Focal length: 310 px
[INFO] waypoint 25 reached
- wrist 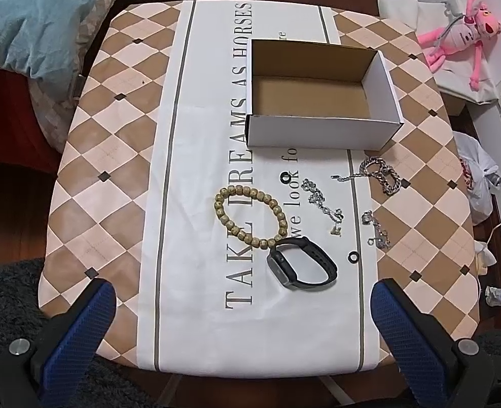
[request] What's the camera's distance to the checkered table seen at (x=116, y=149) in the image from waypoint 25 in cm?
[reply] About 36.6 cm
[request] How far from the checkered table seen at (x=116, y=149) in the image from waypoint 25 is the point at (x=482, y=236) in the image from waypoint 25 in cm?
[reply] About 102.6 cm
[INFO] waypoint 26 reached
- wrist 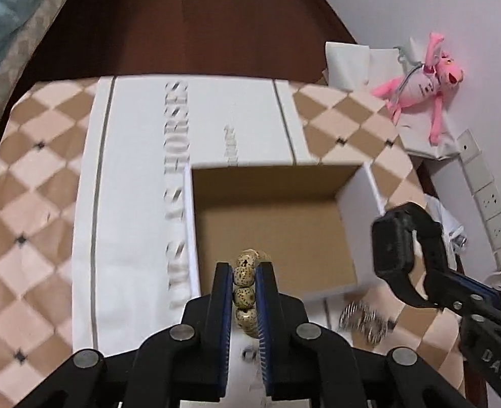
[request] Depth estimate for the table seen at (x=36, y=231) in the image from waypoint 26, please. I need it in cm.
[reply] About 26.5 cm
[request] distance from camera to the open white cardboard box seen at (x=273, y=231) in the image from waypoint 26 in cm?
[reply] About 32.0 cm
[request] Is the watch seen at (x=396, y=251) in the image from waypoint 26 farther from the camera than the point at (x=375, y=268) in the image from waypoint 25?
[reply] No
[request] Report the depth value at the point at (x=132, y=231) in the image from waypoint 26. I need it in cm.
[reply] About 29.1 cm
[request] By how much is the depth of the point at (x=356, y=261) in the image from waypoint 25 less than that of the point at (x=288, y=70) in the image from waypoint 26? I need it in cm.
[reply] 79.0 cm
